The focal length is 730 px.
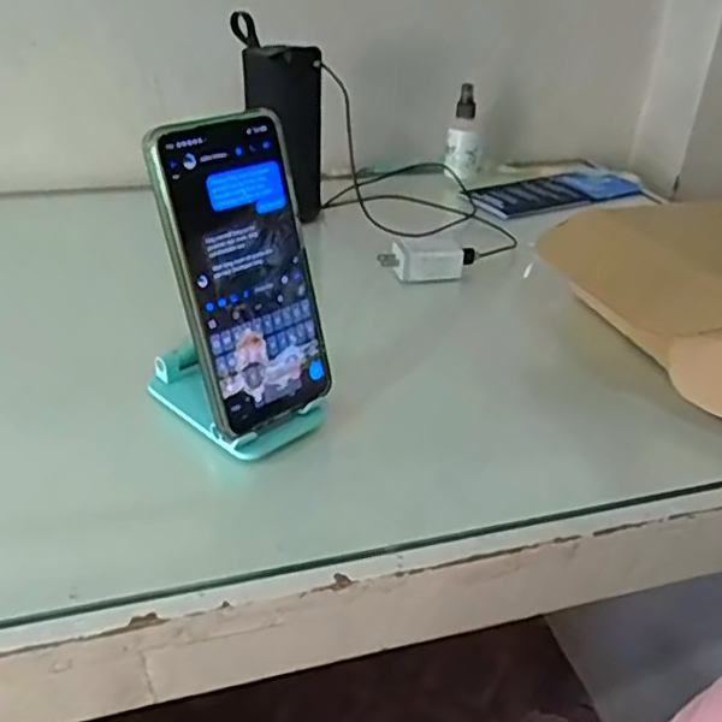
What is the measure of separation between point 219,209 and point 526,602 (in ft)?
0.883

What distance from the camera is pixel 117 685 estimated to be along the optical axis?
341 mm

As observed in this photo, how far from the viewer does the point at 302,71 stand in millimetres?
694

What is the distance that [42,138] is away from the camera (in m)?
0.831

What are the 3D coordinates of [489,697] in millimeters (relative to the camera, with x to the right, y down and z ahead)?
(196, 514, 1115)

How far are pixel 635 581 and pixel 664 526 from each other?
0.126ft

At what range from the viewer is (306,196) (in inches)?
30.65

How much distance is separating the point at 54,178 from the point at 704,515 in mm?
778

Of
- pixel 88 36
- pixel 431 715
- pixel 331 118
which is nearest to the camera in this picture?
pixel 88 36

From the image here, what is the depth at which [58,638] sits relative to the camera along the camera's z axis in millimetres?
321

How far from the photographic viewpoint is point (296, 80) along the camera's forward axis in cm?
69.7

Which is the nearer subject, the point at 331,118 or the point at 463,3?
the point at 331,118

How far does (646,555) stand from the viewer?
1.327 ft

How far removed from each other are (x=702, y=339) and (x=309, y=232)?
0.461 meters

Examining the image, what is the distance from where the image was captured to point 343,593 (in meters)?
0.356

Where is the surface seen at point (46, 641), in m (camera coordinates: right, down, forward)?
(-0.138, 0.123, 0.320)

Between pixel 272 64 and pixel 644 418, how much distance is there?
0.460m

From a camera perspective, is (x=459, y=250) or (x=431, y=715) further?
(x=431, y=715)

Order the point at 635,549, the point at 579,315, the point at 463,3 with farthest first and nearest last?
the point at 463,3 → the point at 579,315 → the point at 635,549

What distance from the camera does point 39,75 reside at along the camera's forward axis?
2.573 ft

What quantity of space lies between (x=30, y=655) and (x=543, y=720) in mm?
976

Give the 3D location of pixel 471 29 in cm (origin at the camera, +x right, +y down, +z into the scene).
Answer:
(15.4, -46.3, 101.8)

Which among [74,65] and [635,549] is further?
[74,65]
